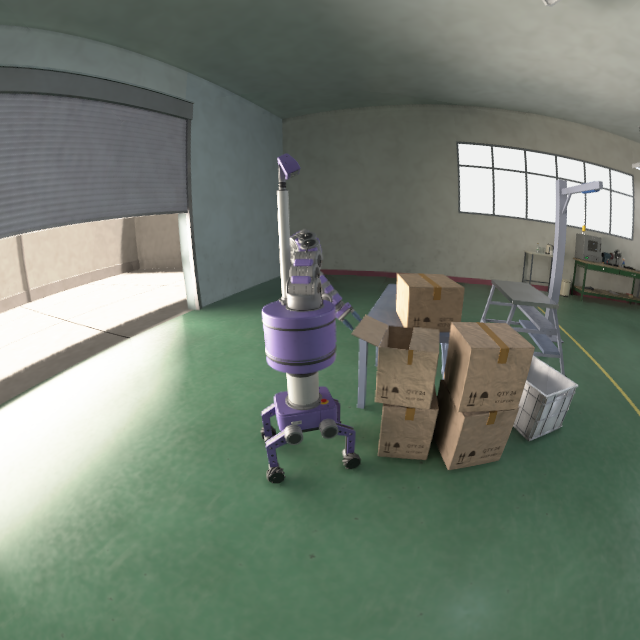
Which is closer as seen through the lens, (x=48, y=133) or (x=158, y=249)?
(x=48, y=133)

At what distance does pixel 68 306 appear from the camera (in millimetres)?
5621

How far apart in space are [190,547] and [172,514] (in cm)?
23.6

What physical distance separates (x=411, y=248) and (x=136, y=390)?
20.004 feet

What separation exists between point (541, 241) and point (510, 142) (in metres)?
2.370

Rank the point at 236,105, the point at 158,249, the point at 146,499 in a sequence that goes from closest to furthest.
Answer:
1. the point at 146,499
2. the point at 236,105
3. the point at 158,249

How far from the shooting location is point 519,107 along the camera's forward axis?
164.82 inches

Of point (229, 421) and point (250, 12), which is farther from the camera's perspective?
point (250, 12)

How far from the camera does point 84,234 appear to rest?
8.659 metres

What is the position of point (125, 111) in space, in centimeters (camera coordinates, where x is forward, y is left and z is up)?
(260.6, 260.3, 279.0)

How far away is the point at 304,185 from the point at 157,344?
5.388 metres

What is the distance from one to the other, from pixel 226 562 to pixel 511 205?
7.388 m

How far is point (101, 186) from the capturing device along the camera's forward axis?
2.644 meters

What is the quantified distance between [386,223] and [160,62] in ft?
18.715

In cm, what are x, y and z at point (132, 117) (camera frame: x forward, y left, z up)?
(274.4, 255.5, 275.9)

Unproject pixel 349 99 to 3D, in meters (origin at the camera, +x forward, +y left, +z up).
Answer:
(5.252, -0.659, 4.928)

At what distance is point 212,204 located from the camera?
15.517 ft

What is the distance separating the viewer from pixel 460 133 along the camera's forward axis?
16.853ft

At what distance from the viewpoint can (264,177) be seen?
20.180 feet

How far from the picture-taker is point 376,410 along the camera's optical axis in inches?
79.87

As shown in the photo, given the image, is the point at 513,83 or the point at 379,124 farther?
the point at 379,124

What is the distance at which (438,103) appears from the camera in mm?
5005

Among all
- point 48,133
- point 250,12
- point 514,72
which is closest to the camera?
point 48,133
